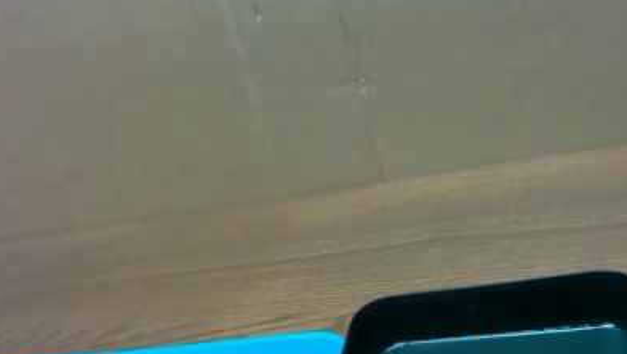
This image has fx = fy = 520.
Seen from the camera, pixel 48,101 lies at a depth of 77 cm.
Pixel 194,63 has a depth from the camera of 68 cm.
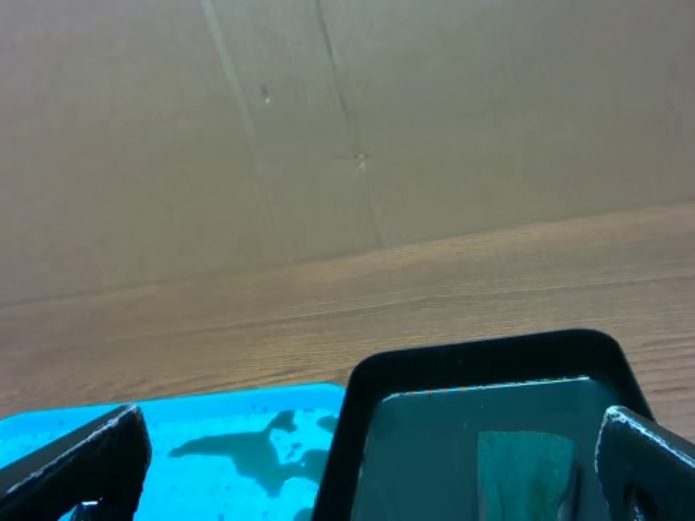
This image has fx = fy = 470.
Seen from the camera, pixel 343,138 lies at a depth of 61 cm.
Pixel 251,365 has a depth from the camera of 49 cm.
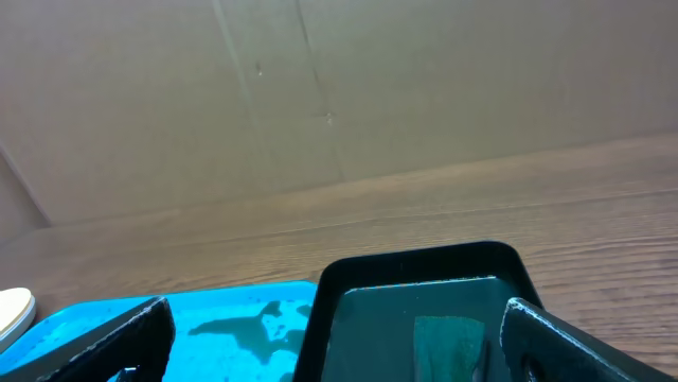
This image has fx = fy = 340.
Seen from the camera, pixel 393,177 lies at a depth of 63 cm.
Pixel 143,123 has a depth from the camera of 70 cm.
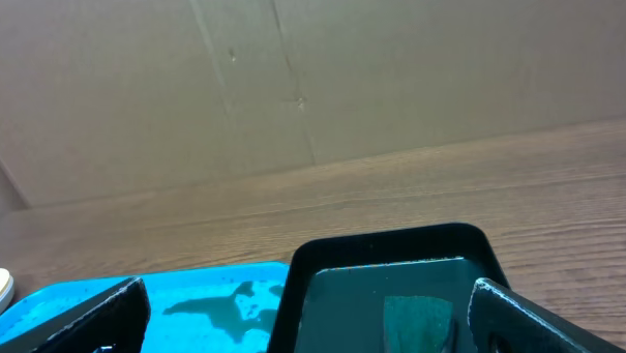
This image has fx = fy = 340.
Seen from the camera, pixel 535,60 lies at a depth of 52 cm.
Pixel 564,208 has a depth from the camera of 38 cm.
